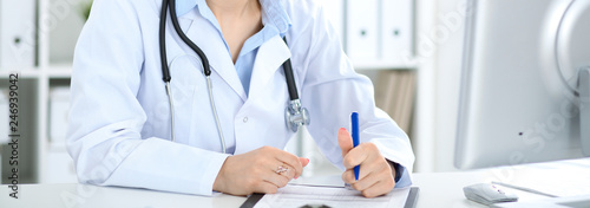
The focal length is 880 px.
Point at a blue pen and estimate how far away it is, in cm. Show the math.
Location: (355, 138)
Endpoints: (354, 112), (356, 180)
Span in pixels = √((356 − 354)² + (180 − 112)²) = 68 px
Physical span ≈ 12.5 cm
Depth = focal length × physical span / span in pixels = 880 × 12.5 / 68 = 161.8 cm
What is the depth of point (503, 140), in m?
1.619
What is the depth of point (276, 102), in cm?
201.5
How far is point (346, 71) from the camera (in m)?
2.082
